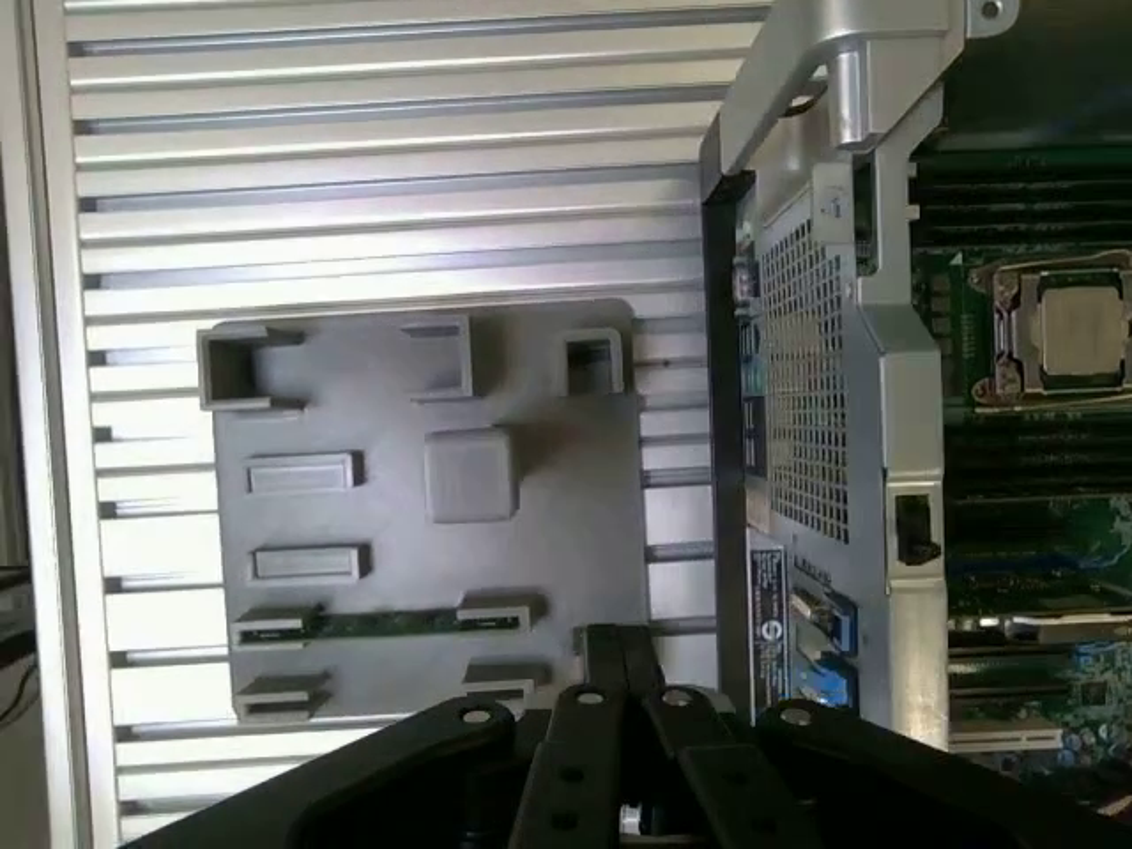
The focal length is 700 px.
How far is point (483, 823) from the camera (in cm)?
9.8
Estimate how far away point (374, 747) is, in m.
0.09
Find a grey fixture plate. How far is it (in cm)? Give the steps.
Location: (568, 549)
Endpoints: (222, 524), (640, 496)
Size in the image = √((640 - 222)² + (524 - 496)²) = 419 px
Real size ≈ 21.6 cm
Depth = focal length × real size / size in the image = 700 × 21.6 / 419 = 36.1 cm
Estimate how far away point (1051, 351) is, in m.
0.34
